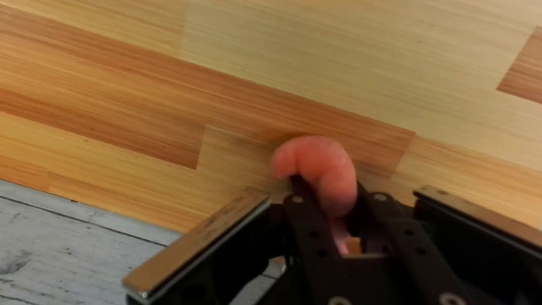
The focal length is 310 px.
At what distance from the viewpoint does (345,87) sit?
150 millimetres

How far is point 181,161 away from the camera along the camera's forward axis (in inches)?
7.01

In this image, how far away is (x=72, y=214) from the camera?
0.642 feet

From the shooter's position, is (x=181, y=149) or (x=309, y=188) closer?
(x=309, y=188)

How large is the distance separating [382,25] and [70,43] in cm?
15.1

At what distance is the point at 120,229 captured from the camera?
0.639ft

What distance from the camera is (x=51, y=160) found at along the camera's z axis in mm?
188

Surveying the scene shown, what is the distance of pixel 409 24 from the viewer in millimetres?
135

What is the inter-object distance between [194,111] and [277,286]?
10.8cm

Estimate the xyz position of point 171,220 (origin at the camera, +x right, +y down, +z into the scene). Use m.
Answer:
(-0.063, 0.042, 0.195)

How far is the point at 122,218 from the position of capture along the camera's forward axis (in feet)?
0.643

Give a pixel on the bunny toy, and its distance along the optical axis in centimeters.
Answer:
(322, 165), 14.7 centimeters

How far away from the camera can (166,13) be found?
14.5 centimetres

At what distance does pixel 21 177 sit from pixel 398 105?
0.226 metres

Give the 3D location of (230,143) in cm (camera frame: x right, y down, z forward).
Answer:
(-2.3, -0.6, 17.0)

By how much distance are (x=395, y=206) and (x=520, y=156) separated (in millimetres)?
85

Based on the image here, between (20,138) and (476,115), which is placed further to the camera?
(20,138)
